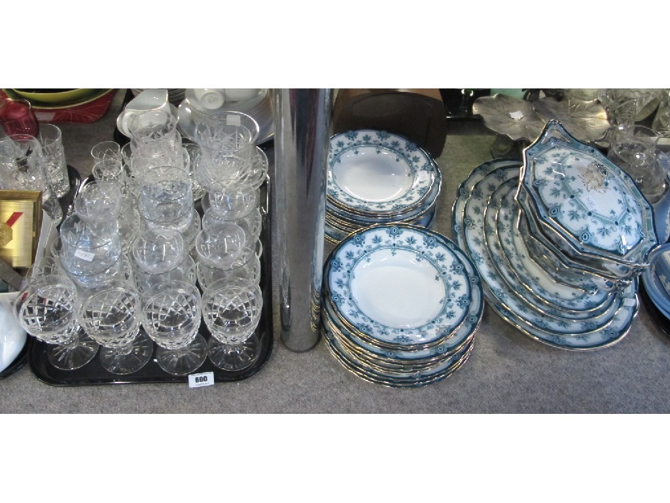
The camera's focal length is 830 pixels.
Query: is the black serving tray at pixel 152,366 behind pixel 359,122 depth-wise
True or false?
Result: False.
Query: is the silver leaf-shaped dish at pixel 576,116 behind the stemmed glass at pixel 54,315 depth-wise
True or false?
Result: True.
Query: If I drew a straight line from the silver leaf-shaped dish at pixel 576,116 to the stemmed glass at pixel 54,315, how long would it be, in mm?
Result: Close to 1042 millimetres.
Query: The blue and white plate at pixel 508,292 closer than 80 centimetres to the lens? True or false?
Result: False.
